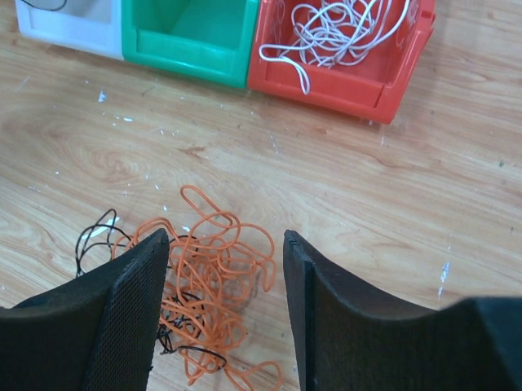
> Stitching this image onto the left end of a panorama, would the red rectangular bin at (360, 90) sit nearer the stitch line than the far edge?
Yes.
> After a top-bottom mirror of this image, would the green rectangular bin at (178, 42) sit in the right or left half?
Left.
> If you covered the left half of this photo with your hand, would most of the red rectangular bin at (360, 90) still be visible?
Yes.
